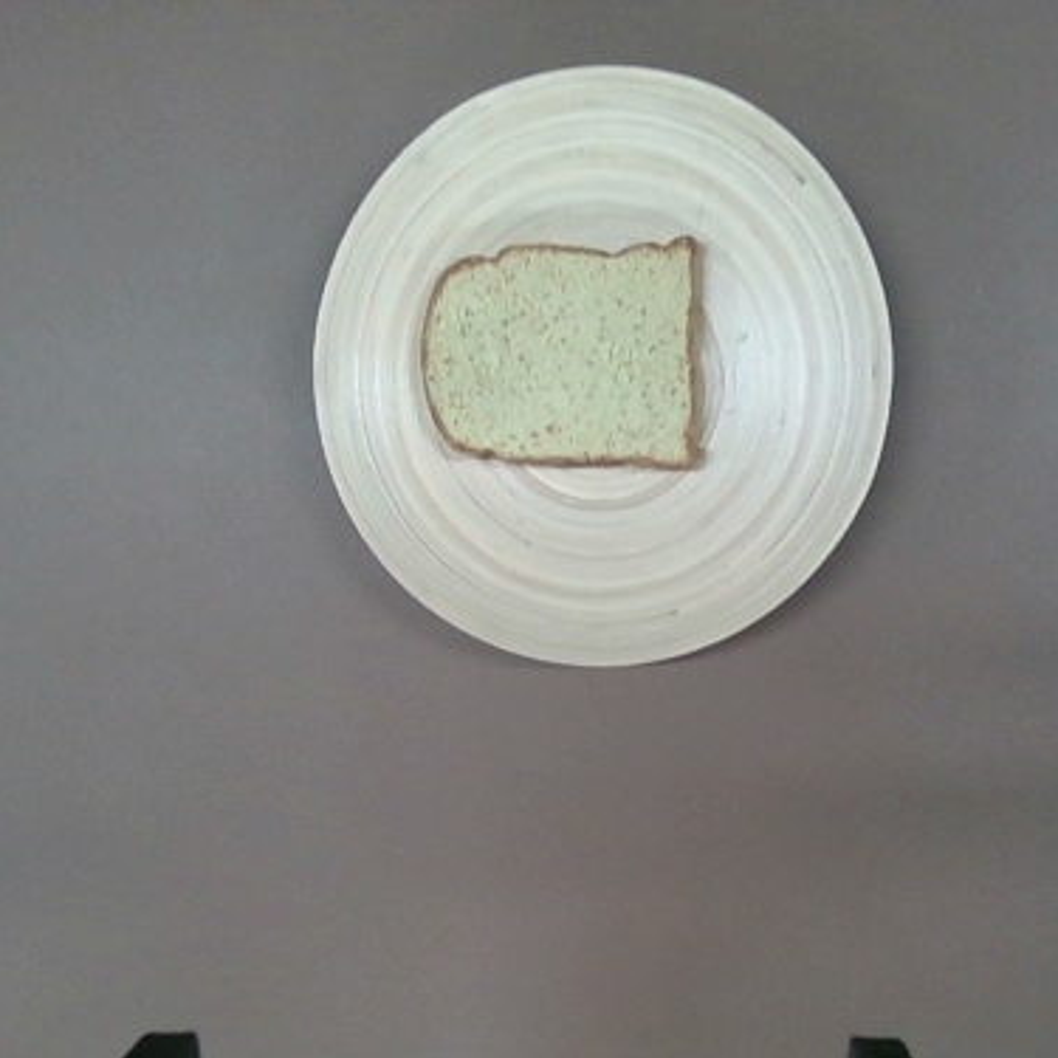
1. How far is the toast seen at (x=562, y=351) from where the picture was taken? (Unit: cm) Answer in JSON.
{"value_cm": 57.5}
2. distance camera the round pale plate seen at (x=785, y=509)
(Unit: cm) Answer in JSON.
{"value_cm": 59.0}
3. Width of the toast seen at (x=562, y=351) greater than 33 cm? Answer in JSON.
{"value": false}
